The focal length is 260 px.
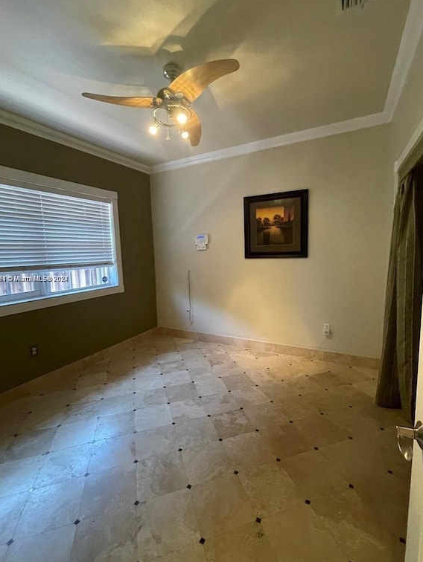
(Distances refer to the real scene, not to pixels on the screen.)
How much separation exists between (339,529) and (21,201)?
3463mm

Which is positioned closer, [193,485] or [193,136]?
[193,485]

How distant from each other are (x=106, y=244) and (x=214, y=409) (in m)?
2.49

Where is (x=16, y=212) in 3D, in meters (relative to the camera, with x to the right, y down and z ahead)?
(-1.90, -0.67, 2.53)

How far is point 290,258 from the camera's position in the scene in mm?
3268

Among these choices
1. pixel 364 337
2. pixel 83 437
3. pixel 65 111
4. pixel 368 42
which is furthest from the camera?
pixel 364 337

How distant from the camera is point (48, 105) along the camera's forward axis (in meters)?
2.30

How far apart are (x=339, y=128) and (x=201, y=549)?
11.8 ft

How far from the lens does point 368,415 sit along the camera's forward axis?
2.17 metres

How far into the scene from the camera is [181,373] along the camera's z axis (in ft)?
9.91

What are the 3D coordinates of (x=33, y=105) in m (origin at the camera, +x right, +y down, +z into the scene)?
(-1.57, -1.56, 2.30)

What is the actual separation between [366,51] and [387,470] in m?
2.70

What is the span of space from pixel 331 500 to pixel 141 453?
3.99ft

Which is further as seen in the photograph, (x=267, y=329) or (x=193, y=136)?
(x=267, y=329)

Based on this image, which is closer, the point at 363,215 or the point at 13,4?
the point at 13,4

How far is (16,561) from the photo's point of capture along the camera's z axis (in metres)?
1.23

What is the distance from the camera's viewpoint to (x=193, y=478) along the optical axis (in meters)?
1.64

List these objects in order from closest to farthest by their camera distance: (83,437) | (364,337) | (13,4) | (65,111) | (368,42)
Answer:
1. (13,4)
2. (368,42)
3. (83,437)
4. (65,111)
5. (364,337)

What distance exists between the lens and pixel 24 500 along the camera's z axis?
1524mm

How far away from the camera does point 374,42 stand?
5.41 ft

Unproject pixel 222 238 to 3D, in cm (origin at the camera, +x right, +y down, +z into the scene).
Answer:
(15, -60, 368)

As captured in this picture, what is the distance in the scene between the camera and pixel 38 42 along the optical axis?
1.60 meters

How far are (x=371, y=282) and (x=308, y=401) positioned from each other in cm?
146
